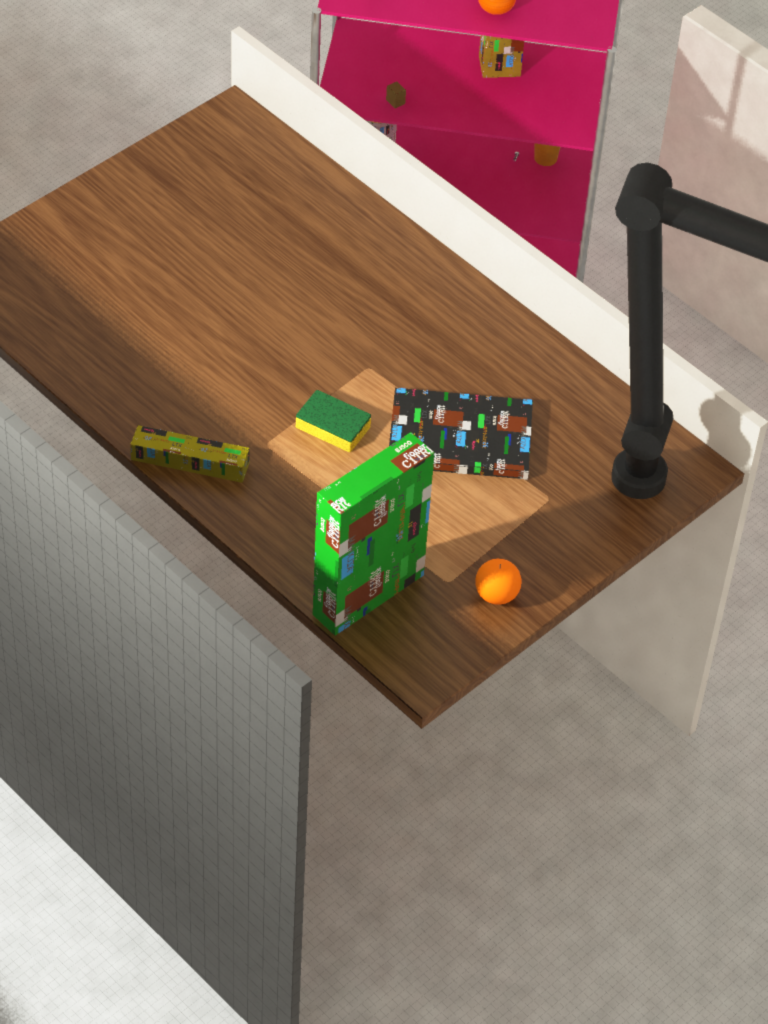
How far back from the lens is the book at column 467, row 430? (in meters) Format: JSON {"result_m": 4.51}
What's the spatial distance between the book at column 467, row 430 and the box at column 190, row 453? (in meters) Format: JSON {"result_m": 0.48}
Quick one: depth of the spot at column 445, row 418? (in meters) Format: JSON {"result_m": 4.52}
How far off is the box at column 190, row 453 from whoever took this picture? (in meters) Format: JSON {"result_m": 4.42}
